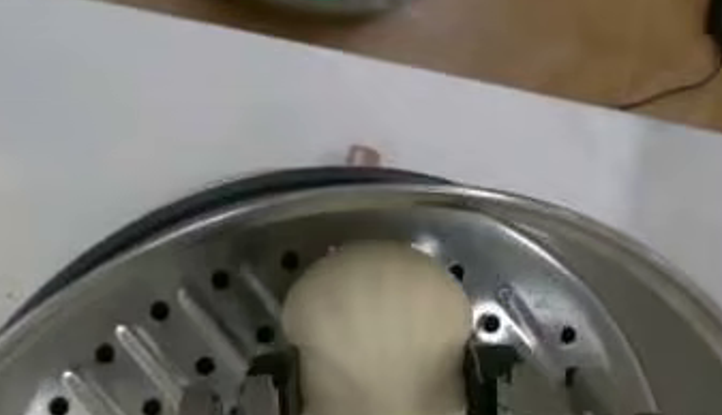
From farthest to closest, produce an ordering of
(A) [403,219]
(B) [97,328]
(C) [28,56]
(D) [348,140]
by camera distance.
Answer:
(D) [348,140], (C) [28,56], (A) [403,219], (B) [97,328]

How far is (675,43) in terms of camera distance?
130.2cm

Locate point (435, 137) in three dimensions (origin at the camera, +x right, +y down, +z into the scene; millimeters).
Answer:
(43, -40, 411)

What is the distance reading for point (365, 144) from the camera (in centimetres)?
40.1

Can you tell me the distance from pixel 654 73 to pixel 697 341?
1.189m

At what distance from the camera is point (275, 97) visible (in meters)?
0.387

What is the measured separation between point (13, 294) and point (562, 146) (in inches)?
12.72

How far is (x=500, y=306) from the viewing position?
0.880 ft

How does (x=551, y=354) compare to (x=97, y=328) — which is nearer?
(x=97, y=328)

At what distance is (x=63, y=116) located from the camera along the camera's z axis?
0.361m

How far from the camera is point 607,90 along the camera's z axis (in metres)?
1.269

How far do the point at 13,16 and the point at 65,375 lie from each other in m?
0.206

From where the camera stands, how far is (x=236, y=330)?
0.801ft

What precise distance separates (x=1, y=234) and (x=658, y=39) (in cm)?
122.6

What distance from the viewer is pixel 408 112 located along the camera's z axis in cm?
40.5

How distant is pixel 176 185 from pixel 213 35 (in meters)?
0.083

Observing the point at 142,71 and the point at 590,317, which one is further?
the point at 142,71

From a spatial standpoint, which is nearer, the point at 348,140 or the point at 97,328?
the point at 97,328

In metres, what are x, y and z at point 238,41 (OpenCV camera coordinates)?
(-0.066, -0.089, 0.377)

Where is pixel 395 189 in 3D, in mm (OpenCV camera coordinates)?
(9, -5, 184)

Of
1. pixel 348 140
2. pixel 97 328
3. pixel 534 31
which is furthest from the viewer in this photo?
pixel 534 31

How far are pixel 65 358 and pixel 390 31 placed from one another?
1.002 metres

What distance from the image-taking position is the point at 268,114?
0.387 meters
